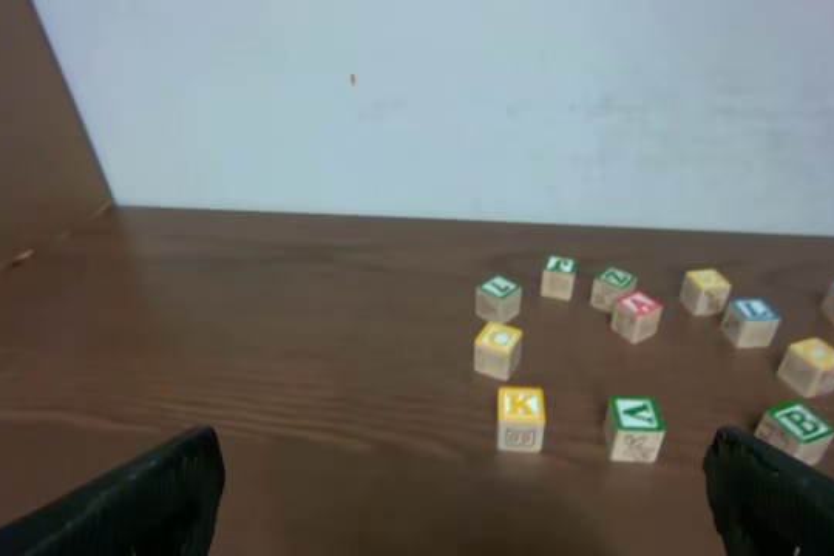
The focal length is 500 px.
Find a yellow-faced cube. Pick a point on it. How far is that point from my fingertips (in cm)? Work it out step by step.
Where the fingertips would meet: pixel (455, 456), depth ~ 9.5 cm
Yellow-faced cube: pixel (521, 400), depth ~ 33.8 cm
Forward = object depth - fingertip depth = 33.8 - 9.5 = 24.3 cm
Right of the fingertips ~ 4.2 cm
Down from the fingertips ~ 4.9 cm
Distance = sqrt(forward**2 + right**2 + down**2) = sqrt(24.3**2 + 4.2**2 + 4.9**2) = 25.1 cm
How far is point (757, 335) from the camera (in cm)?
42.2
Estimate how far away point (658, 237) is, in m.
0.60
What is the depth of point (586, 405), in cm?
37.5
